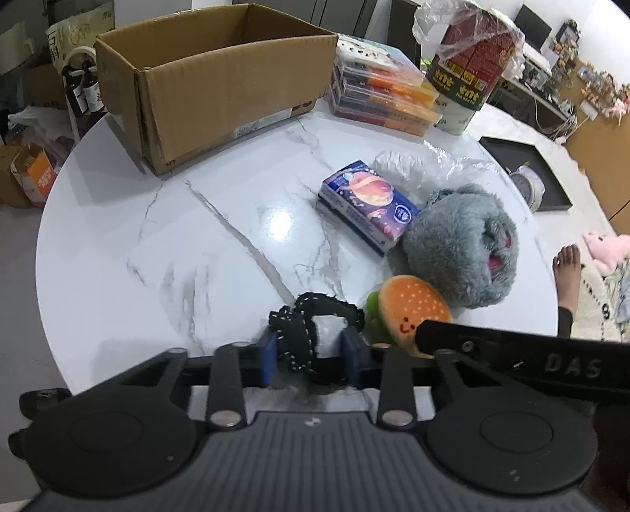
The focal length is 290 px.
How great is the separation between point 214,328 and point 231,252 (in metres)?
0.054

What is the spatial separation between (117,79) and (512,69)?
0.459m

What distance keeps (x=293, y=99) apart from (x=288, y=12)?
1586 mm

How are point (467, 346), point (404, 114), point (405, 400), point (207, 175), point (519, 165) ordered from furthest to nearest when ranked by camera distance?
point (519, 165) → point (404, 114) → point (207, 175) → point (467, 346) → point (405, 400)

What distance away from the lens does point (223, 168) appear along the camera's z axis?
23.2 centimetres

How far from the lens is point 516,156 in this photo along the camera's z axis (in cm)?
94.8

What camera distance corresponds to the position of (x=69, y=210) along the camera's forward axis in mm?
178

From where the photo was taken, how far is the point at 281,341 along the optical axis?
14.3cm

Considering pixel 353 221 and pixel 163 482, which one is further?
pixel 353 221

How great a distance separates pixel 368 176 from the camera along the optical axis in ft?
0.759

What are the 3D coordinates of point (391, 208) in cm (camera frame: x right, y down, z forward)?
(6.1, -4.2, 21.7)

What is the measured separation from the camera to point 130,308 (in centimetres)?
15.8

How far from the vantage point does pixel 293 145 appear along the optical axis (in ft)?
0.877

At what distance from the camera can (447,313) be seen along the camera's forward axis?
0.560 feet

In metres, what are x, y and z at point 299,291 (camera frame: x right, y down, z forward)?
(-0.008, 0.018, 0.191)

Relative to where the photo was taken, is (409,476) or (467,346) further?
(467,346)

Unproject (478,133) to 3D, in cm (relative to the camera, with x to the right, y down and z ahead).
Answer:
(67.8, -52.7, 96.6)

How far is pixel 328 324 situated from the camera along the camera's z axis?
15.1 centimetres

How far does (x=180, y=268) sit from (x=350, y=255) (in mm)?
120

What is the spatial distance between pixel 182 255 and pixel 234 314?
0.056 meters

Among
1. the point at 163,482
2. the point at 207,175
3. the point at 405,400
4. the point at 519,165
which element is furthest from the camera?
the point at 519,165

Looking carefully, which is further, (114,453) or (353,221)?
(353,221)
